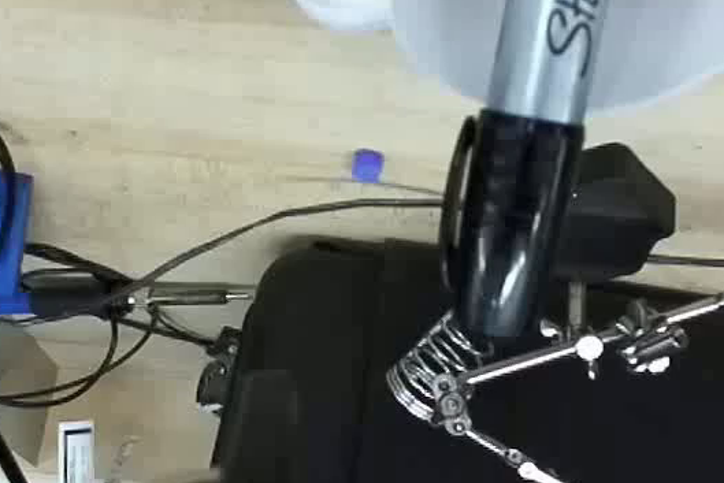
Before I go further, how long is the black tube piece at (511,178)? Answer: approx. 50 millimetres
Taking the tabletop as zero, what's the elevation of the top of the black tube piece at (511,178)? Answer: approx. 131 millimetres
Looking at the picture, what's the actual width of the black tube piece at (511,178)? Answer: approx. 26 millimetres
